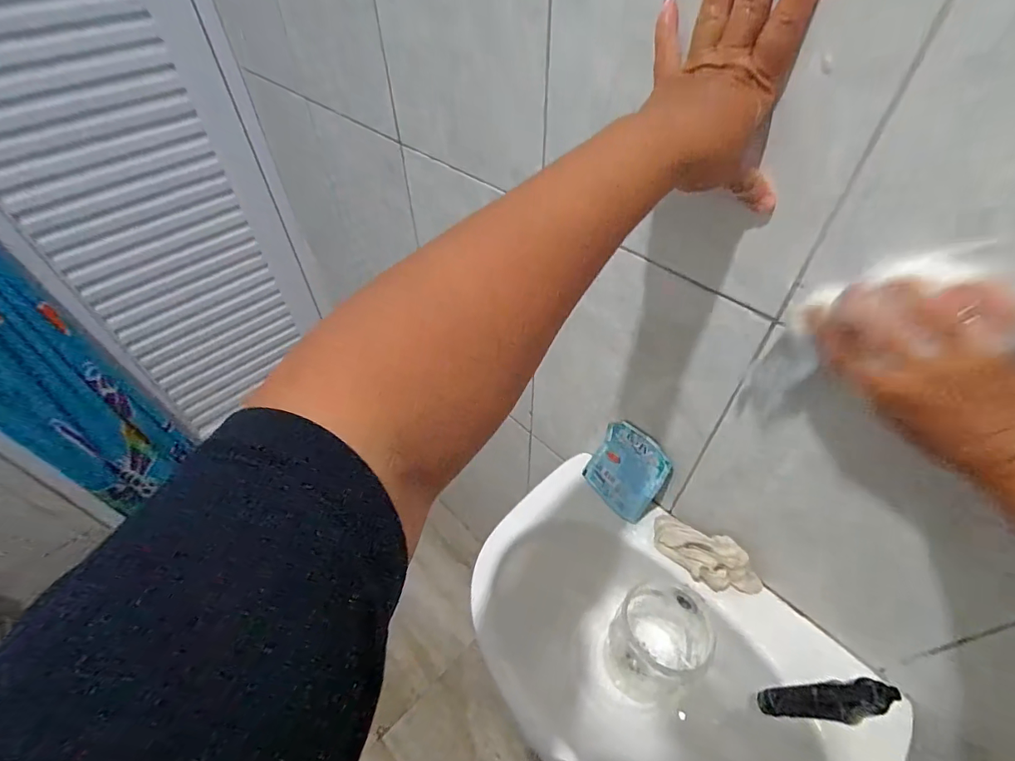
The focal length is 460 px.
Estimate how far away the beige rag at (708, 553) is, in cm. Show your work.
Opposite edges: (653, 527), (762, 586)
Actual span: about 14.3 cm
Apparent span = sqrt((762 - 653)^2 + (586 - 527)^2) = 124 px
Distance from the camera = focal length * actual span / apparent span = 460 * 14.3 / 124 = 53.0 cm
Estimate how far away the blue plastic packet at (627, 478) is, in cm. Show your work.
Opposite edges: (652, 437), (605, 504)
Actual span: about 10.2 cm
Apparent span = sqrt((652 - 605)^2 + (504 - 437)^2) = 82 px
Distance from the camera = focal length * actual span / apparent span = 460 * 10.2 / 82 = 57.2 cm
